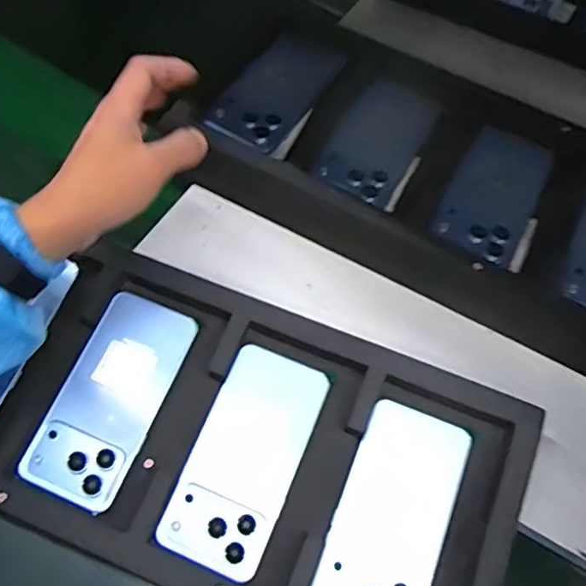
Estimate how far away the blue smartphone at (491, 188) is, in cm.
50.0
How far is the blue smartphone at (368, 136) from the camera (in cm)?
51.6
